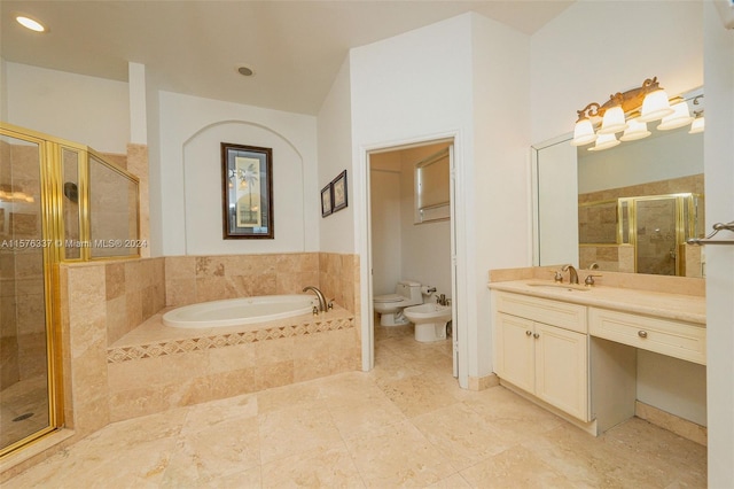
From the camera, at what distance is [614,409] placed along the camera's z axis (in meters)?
1.53

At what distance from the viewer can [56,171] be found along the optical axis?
1629 mm

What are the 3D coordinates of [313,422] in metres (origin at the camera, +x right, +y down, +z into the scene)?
(-0.33, 1.12, 1.63)

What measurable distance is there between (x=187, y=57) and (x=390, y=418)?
3.35 m

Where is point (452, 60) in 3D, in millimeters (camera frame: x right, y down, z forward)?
(651, -1402, 1980)

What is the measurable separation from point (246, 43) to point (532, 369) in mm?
3303

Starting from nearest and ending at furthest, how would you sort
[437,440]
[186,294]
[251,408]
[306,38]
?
[437,440] < [251,408] < [306,38] < [186,294]

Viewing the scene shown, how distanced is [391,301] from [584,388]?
7.15ft

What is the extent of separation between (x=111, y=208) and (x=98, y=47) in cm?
137

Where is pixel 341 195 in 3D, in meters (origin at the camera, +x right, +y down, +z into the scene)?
(-0.25, -0.48, 2.57)

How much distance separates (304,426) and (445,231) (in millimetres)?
2470

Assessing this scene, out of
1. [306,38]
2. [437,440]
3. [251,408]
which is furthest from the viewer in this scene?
[306,38]

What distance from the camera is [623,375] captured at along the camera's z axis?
1.55 metres

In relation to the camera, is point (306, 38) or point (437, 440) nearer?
point (437, 440)

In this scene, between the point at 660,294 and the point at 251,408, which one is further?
the point at 251,408

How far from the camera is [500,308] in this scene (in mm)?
1947

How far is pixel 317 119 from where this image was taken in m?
3.42

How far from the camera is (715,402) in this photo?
35.0 inches

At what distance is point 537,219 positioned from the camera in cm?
216

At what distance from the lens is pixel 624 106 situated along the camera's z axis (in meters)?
1.62

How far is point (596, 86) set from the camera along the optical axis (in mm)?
1801

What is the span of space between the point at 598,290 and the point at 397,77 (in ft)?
6.96
